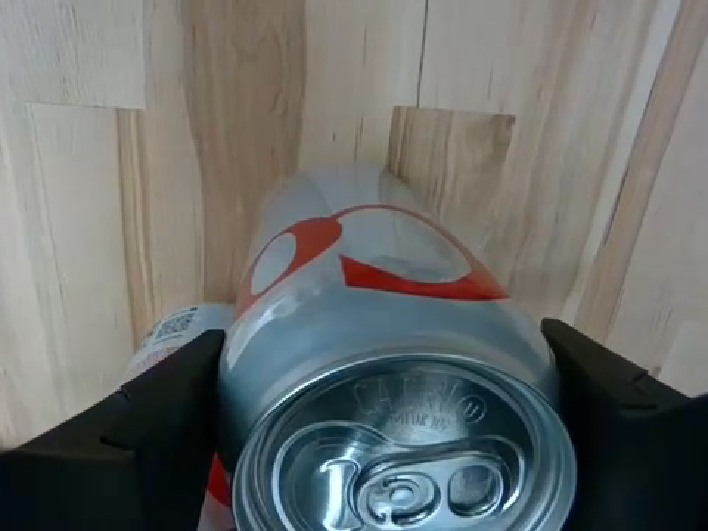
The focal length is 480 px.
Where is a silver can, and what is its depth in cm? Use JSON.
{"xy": [394, 432], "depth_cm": 7.0}
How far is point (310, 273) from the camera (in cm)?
8.1
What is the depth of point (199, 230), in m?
0.19
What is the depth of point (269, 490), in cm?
7.2
